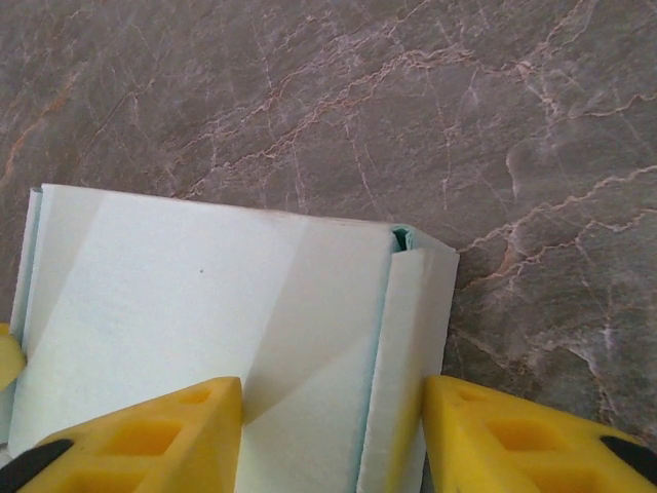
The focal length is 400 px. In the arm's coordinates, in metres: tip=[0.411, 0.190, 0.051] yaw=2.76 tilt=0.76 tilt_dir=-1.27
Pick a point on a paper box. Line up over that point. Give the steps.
Paper box: at (149, 297)
Going straight down, the gripper lands at: (334, 394)
Gap right in the image ≈ -0.059 m
Gap up in the image ≈ 0.021 m
Image right, in the arm's axes = (cos(yaw), sin(yaw)) = (cos(2.76), sin(2.76)) = (-0.928, 0.372)
Image up, in the arm's axes = (-sin(yaw), cos(yaw)) = (-0.372, -0.928)
Move = gap right · image right + gap up · image up = -0.059 · (-0.928, 0.372) + 0.021 · (-0.372, -0.928) = (0.047, -0.041) m
Goal = tip + move = (0.411, 0.190) + (0.047, -0.041) = (0.458, 0.149) m
Length of the move = √(0.047² + (-0.041)²) = 0.062 m
Lined up already (within 0.02 m)? 0.062 ≥ 0.02, so no
